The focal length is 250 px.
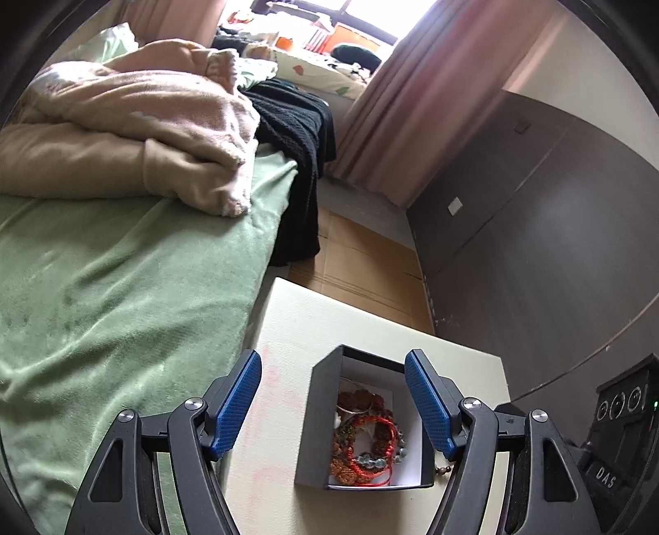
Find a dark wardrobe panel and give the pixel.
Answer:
(555, 214)

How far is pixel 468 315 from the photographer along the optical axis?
896 millimetres

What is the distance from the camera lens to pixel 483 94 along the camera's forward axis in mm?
919

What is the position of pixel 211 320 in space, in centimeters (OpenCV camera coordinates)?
(-11.2, 3.3, 21.6)

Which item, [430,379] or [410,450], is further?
[410,450]

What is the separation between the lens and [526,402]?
524 mm

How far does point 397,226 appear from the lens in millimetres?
1486

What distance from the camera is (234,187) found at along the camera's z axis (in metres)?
0.299

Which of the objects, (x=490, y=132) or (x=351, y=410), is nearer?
(x=351, y=410)

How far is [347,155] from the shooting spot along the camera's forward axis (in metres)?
1.315

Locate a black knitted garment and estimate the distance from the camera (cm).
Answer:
[297,136], 50.0 cm

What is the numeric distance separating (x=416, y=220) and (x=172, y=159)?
4.900 feet

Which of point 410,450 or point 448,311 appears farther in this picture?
point 448,311

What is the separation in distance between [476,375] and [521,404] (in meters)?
0.451

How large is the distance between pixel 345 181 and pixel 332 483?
1557 millimetres

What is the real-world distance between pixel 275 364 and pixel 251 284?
0.097 m

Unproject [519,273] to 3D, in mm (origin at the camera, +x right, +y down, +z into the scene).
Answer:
(668, -43, 717)

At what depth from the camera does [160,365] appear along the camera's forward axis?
168mm

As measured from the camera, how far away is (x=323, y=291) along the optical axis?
0.905 metres

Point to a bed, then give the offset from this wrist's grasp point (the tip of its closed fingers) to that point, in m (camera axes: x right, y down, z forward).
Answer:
(123, 288), offset (-0.197, -0.032, 0.050)
